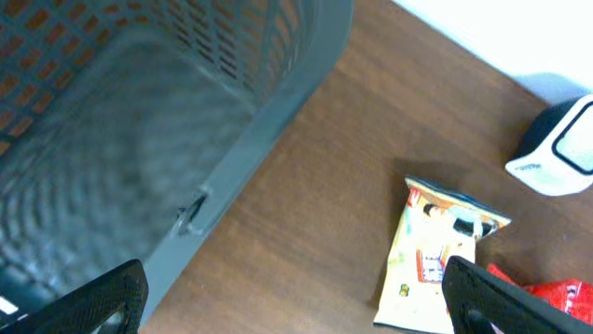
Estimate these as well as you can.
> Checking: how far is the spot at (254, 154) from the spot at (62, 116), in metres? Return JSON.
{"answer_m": 0.358}
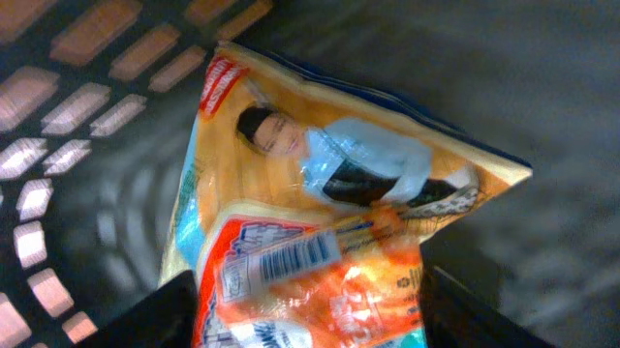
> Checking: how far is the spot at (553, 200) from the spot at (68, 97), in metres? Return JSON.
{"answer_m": 0.222}
